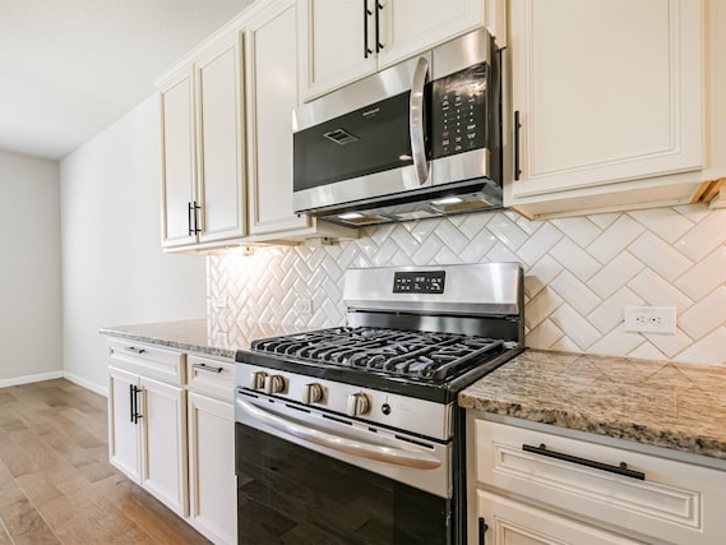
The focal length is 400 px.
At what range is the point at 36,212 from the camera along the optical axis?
4.91 meters

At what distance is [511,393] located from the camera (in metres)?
0.94

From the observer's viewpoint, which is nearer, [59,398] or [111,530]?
[111,530]

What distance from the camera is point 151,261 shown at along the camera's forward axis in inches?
140

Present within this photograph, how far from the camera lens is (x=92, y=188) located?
4381 mm

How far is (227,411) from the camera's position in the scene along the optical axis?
5.40 ft

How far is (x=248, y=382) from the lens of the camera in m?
1.45

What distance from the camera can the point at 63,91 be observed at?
3249 millimetres

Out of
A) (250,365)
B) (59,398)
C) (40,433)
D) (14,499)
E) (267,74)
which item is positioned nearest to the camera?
(250,365)

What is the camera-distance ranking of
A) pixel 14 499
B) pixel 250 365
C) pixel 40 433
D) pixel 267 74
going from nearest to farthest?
pixel 250 365 < pixel 267 74 < pixel 14 499 < pixel 40 433

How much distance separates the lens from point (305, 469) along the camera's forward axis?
49.5 inches

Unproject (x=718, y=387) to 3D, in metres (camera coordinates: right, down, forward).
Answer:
(0.89, 0.29, 0.97)

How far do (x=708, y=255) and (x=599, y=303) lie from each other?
12.7 inches

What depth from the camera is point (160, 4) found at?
2220 mm

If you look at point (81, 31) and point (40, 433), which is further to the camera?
point (40, 433)

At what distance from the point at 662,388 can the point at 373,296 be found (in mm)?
1094

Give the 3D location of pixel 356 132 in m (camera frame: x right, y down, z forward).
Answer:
(-0.02, -0.52, 1.47)

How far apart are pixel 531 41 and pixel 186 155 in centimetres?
190

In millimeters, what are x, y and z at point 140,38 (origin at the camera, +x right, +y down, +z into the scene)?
(-1398, -1472, 2545)

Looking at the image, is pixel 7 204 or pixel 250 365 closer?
pixel 250 365

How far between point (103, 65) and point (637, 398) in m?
3.62

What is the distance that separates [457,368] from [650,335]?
689 millimetres

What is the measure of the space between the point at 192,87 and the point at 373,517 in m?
2.29
